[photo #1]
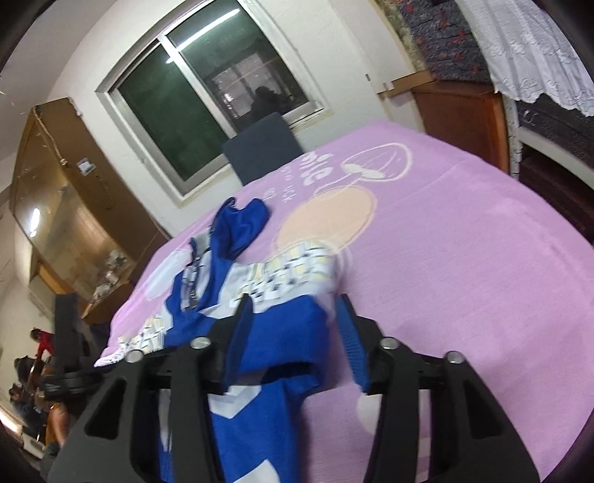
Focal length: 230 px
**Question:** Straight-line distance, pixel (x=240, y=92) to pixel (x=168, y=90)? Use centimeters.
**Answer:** About 50.3cm.

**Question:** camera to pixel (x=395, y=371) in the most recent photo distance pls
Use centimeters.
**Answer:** Its depth is about 6.0cm.

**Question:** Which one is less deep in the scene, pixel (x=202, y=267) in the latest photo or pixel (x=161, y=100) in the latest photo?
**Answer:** Pixel (x=202, y=267) in the latest photo, by the look of it.

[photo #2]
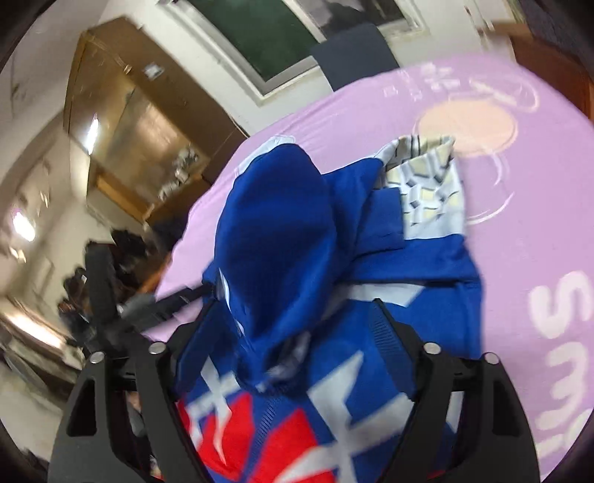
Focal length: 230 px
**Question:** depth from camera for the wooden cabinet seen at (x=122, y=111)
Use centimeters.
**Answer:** Somewhere near 102.1cm.

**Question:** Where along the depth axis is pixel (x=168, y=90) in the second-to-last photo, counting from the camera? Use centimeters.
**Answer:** Approximately 106.1cm.

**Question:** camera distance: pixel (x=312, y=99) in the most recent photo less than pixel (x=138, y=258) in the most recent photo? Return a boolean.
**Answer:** true

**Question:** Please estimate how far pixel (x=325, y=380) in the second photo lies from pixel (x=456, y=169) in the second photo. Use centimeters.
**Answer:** Somewhere around 20.2cm.

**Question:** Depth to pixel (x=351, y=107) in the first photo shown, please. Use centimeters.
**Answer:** Roughly 108.5cm from the viewpoint.

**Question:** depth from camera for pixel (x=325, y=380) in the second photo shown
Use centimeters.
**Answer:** 14.6cm, roughly.

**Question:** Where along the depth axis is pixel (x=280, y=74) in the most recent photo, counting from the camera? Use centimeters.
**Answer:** 116.9cm from the camera.

